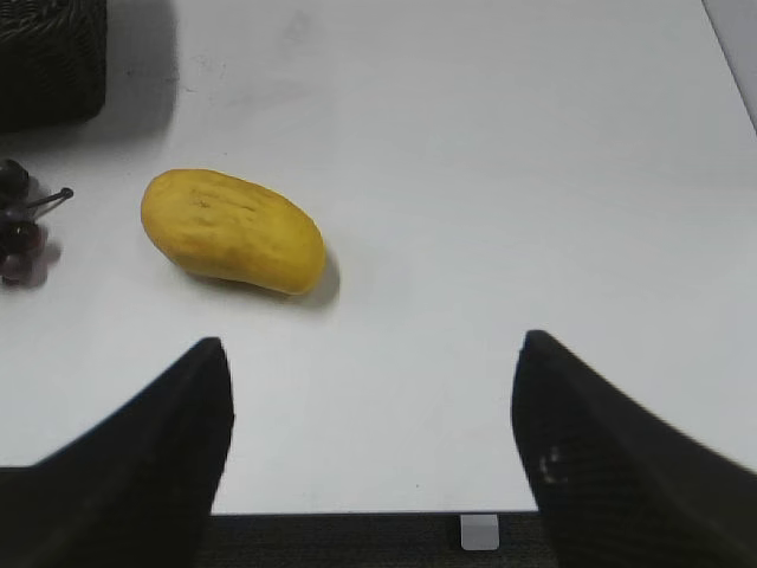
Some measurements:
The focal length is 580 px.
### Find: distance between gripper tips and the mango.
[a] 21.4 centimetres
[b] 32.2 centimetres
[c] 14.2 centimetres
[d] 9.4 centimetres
a

